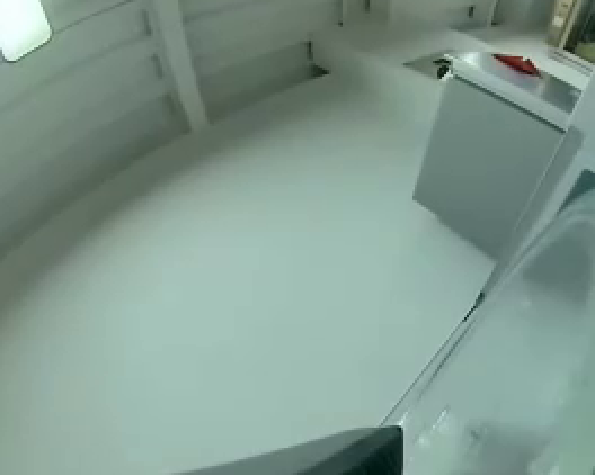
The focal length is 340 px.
Kindly provide the distance between point 483,151 and point 469,109. I need it in m. 0.142
Is point 309,199 nearer the camera than point 269,95 is? Yes or no? yes
Point 469,109 — depth, in m? 0.920
I'd like the distance from the camera to point 273,70. I need it in m. 2.403
Report the depth value at point 474,194. I need it in m. 1.026
